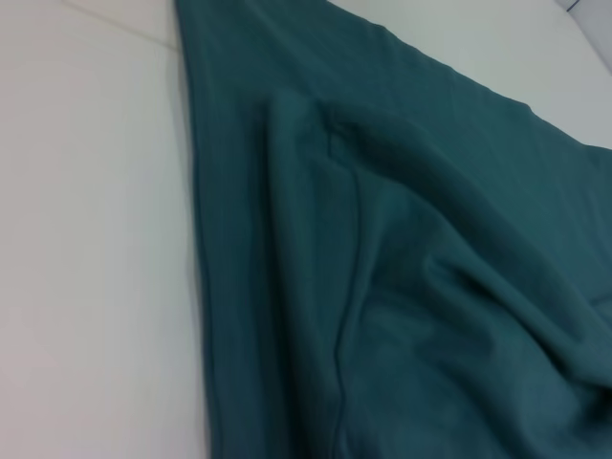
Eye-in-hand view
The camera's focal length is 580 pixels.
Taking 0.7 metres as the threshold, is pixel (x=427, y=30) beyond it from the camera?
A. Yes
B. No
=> B.
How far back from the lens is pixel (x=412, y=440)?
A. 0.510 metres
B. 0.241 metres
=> B.
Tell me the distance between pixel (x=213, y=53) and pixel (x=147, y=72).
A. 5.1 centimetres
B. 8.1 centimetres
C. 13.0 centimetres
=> A.
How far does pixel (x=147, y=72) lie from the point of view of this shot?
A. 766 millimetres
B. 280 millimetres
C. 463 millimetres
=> B.
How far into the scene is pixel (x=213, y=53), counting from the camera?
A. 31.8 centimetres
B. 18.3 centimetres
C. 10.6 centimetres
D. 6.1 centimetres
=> A.
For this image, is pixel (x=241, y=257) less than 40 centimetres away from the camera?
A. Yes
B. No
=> A.
